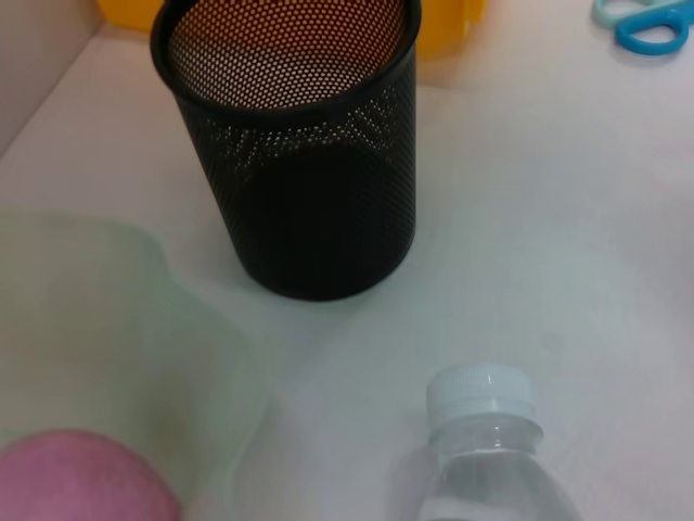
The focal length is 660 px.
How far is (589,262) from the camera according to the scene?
26.2 cm

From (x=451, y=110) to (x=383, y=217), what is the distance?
104 mm

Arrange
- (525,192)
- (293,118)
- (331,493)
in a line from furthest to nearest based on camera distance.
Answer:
(525,192) → (331,493) → (293,118)

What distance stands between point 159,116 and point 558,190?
0.197 metres

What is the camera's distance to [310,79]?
0.240 m

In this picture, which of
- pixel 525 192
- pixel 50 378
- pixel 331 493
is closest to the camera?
pixel 331 493

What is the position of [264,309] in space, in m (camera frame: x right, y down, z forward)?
(-0.030, 0.019, 0.266)

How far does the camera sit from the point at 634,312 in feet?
0.814

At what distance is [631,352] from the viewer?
239 mm

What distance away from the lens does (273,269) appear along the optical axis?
0.252m

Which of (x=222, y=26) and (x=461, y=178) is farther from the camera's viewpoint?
(x=461, y=178)

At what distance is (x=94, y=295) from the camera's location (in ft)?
0.771

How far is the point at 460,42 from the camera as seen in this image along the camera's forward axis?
34.4 centimetres

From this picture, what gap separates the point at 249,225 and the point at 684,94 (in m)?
0.214

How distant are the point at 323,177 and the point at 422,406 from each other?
0.090 metres

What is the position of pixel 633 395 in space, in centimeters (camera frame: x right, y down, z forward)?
(10.2, 4.6, 23.0)

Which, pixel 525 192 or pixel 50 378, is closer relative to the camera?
pixel 50 378

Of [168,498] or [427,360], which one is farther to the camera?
[427,360]

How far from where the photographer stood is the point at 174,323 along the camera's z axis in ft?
0.725

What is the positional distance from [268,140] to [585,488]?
0.489 feet

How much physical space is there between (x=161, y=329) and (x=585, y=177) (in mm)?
187

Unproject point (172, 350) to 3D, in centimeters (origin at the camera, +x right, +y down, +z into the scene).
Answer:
(-5.7, 3.0, 22.5)

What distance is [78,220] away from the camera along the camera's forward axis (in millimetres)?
236
